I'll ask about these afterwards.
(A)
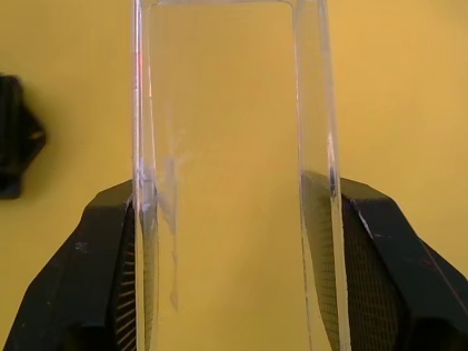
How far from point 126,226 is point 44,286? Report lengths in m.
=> Close to 0.016 metres.
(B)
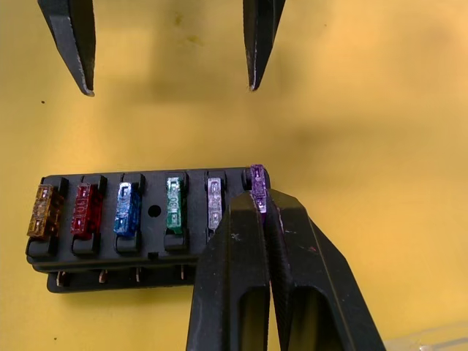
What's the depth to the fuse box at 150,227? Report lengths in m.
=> Depth: 0.100 metres.
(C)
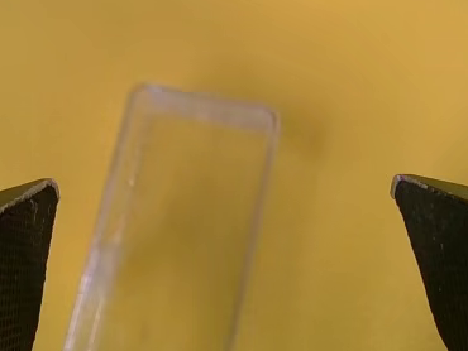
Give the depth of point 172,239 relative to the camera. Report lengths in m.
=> Around 0.129 metres.
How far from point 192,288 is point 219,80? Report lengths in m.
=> roughly 0.056 metres
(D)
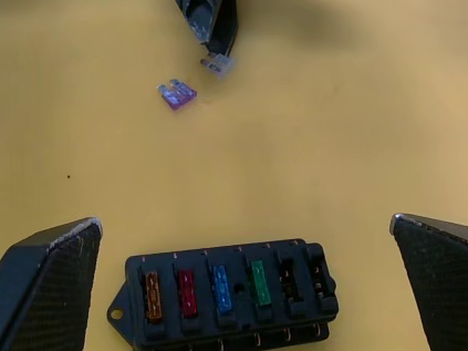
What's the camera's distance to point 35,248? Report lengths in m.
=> 0.073 metres or so.
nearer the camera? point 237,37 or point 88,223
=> Point 88,223 is in front.
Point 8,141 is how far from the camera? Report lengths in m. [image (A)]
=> 0.149 metres.
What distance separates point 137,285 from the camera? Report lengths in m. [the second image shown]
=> Point 137,285 sits about 0.107 metres away.
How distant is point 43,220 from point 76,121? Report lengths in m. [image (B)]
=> 0.068 metres
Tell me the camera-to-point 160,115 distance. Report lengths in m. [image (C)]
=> The camera is 0.135 metres from point 160,115.
